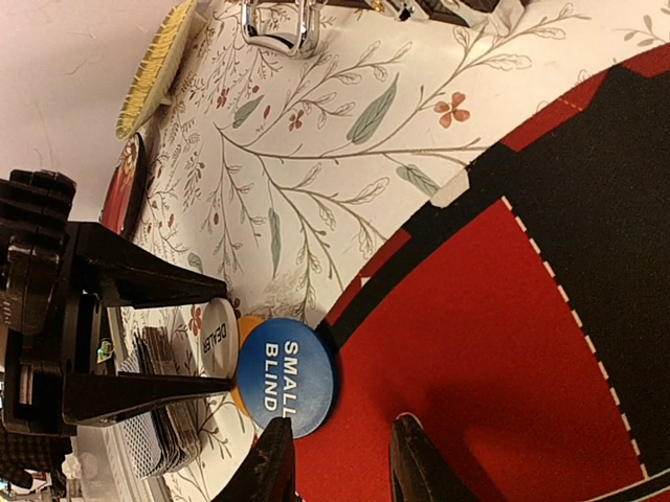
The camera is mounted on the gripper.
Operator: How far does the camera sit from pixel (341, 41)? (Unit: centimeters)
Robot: Roughly 16.2 cm
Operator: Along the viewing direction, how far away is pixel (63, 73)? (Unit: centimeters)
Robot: Roughly 36.0 cm
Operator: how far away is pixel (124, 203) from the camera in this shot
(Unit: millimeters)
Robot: Roughly 365 mm
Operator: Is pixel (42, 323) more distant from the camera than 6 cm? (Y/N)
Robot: Y
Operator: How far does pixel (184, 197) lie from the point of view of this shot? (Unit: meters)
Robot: Roughly 0.253 m
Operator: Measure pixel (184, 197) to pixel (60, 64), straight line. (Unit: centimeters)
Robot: Roughly 36.4 cm
